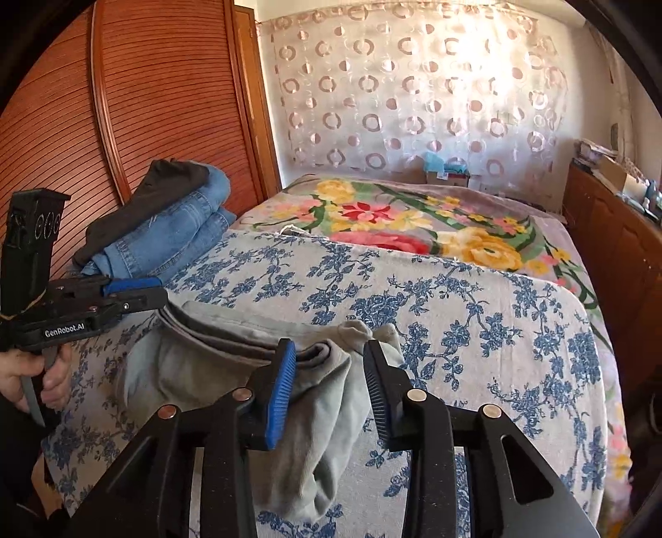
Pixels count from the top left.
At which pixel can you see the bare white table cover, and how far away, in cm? can't see any bare white table cover
Is there a blue-flowered cover in this image? yes
Along the viewing direction, how far away is the bright floral blanket seen at <414, 224>? around 90.7 cm
